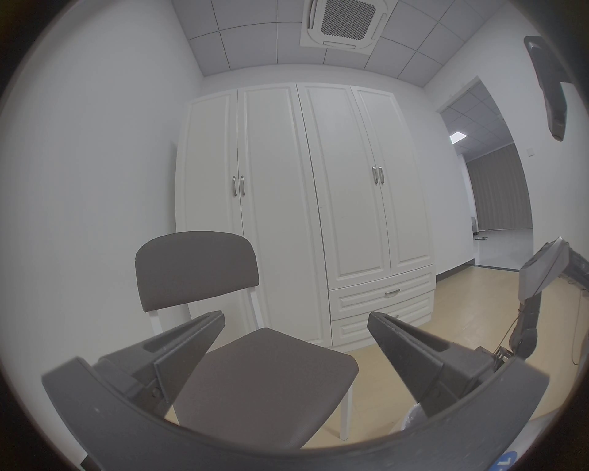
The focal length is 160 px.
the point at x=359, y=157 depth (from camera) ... 33.1 inches.
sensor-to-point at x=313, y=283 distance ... 31.9 inches.
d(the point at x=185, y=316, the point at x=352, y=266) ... 45.5 inches.
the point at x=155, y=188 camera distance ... 31.8 inches.
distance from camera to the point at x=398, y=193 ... 33.6 inches.
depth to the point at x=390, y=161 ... 33.6 inches.
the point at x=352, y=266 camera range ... 32.5 inches.
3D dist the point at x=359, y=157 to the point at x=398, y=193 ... 13.0 inches.
